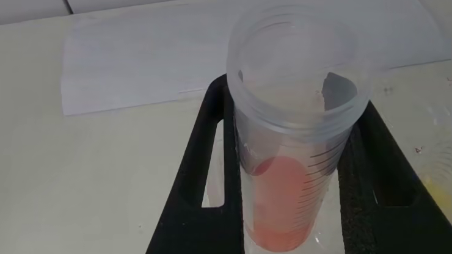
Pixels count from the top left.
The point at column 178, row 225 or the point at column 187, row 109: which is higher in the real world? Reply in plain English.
Of the point at column 178, row 225 and the point at column 187, row 109, the point at column 178, row 225 is higher.
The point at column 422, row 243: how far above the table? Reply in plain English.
Relative to the table, the height of the point at column 422, row 243 is 162 mm.
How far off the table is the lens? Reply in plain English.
The lens's height over the table is 233 mm.
